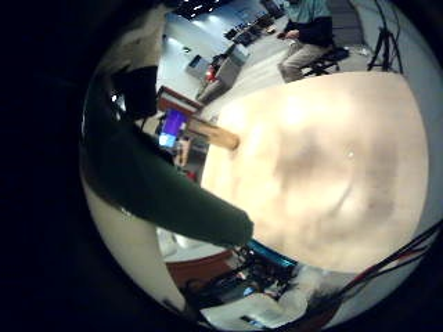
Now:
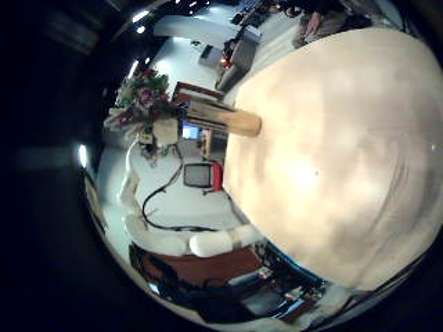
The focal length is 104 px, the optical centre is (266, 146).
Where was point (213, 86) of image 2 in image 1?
[194, 96]
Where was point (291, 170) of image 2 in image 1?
[258, 174]
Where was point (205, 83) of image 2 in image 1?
[187, 92]
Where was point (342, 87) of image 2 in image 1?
[293, 122]
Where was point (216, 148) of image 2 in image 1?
[192, 159]
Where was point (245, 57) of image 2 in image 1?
[230, 74]
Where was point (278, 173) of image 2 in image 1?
[249, 177]
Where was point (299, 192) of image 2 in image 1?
[263, 189]
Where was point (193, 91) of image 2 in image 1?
[173, 98]
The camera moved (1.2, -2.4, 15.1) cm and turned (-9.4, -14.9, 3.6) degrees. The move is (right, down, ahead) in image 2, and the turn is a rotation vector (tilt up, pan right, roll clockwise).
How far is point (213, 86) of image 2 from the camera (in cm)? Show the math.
In image 1: (194, 96)
Lens distortion: too large to triangulate
Depth by eye ≈ 324.3 cm
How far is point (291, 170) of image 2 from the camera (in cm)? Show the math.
In image 1: (258, 174)
Lens distortion: small
Without the rotation = (258, 174) rotated by (9.4, 14.9, -3.6) degrees = (286, 156)
Shift in y = 156 − 170 = -14 px
Pixels from centre = 156 − 146 = 10 px
Depth = (focal length × move down − pixels from centre × move ahead) ÷ shift = (104 × (-2.4) − 10 × 15.1) ÷ (-14) = (-249.6 − 151) ÷ (-14) = -400.6 ÷ (-14) = 28.6 cm
